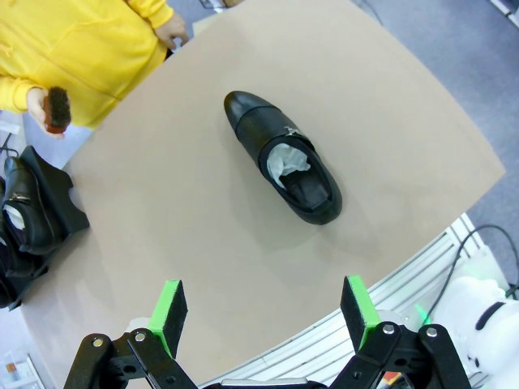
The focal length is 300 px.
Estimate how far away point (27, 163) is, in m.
0.516
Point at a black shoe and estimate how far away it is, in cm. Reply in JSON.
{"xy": [262, 127], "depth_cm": 42.2}
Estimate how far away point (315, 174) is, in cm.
41.7
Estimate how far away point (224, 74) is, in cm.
53.0
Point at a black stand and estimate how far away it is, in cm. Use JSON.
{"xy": [54, 182], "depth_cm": 54.3}
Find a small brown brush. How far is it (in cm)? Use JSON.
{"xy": [57, 103], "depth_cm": 50.4}
